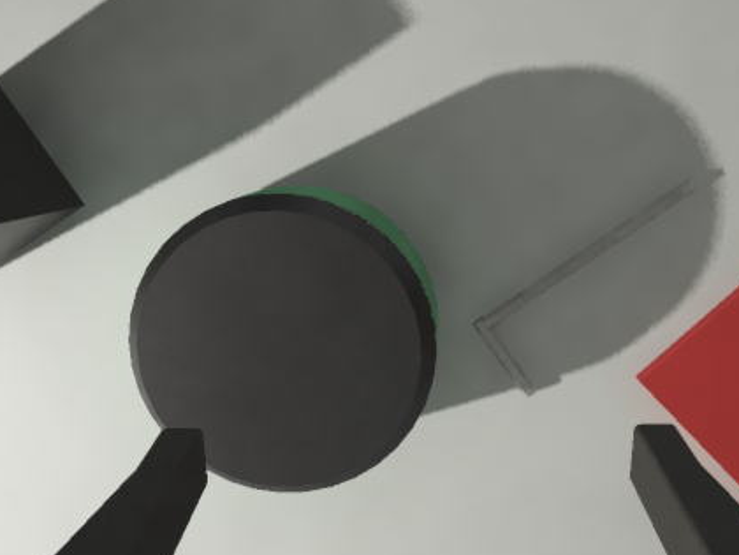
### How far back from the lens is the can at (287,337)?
Approx. 18.6 cm

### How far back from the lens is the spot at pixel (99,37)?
Approx. 20.9 cm

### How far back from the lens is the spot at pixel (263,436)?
Approx. 19.3 cm

